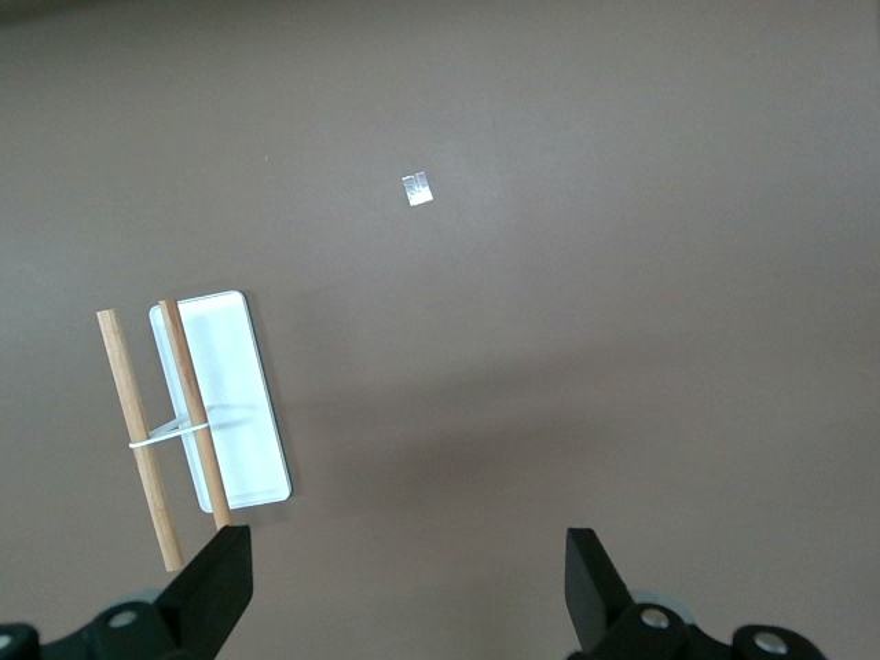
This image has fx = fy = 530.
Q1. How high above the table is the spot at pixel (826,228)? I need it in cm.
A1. 0.0

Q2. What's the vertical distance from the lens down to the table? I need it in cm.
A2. 57.0

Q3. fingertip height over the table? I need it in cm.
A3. 41.6

